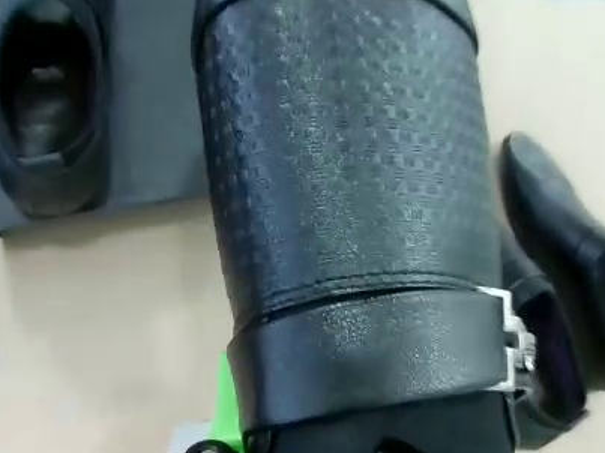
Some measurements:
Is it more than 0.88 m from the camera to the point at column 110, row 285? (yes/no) no
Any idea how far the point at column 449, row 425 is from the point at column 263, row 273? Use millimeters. Looks like 46 mm.
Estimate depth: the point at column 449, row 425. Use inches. The point at column 449, row 425 sits about 3.8 in away.
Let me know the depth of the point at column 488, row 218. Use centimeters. Close to 11.5 cm.
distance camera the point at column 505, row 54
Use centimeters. I'd estimate 60.6 cm.
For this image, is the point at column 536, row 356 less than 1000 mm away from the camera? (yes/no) yes
